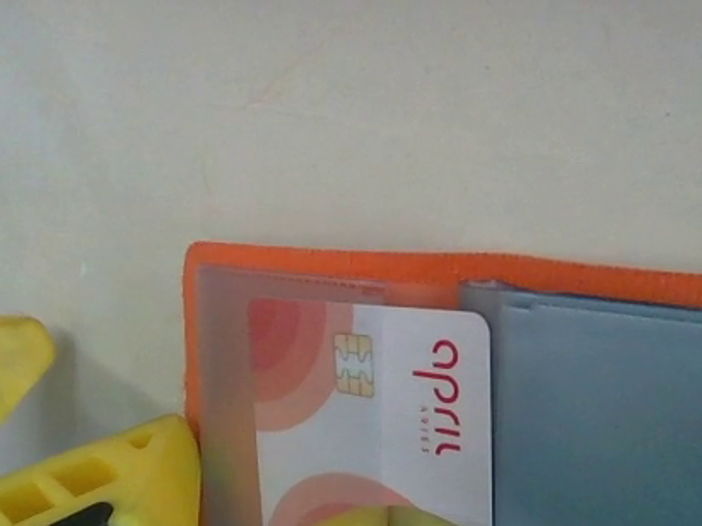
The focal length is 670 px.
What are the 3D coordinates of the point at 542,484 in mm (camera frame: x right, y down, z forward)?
(31, 36, 105)

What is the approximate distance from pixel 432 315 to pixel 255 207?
54mm

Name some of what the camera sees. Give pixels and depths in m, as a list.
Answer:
- small orange-red fold-over card holder (349, 262): 0.131 m

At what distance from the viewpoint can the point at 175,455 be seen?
14.0 cm

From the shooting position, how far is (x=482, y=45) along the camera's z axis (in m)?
0.11

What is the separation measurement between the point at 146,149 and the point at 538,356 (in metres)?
0.12

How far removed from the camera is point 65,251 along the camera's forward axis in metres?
0.20

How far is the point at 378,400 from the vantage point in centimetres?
12.2

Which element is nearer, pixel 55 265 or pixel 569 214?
pixel 569 214

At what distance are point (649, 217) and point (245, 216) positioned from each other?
0.09 m

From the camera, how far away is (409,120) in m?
0.12

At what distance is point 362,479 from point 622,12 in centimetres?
9.1

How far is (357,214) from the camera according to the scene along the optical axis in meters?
0.13

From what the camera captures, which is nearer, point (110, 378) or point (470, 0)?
point (470, 0)

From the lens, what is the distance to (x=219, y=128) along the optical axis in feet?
0.51

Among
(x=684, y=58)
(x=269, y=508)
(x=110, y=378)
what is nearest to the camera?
(x=684, y=58)

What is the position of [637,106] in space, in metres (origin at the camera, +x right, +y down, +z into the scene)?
(0.042, -0.023, 0.097)

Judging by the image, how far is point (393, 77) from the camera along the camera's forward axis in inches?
4.86
